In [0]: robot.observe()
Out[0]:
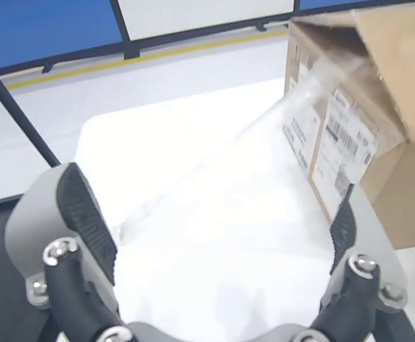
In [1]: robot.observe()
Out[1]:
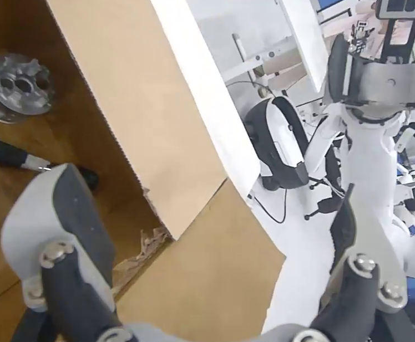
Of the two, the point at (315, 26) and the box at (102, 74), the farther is the point at (315, 26).
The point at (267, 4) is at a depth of 3.27 metres.
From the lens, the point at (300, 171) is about 1.97 metres away.
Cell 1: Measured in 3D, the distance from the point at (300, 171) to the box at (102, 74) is 1.95 metres.
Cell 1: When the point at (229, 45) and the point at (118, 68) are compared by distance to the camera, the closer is the point at (118, 68).
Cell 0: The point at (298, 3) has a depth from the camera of 2.24 metres.
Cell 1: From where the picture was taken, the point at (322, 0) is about 5.67 metres away.
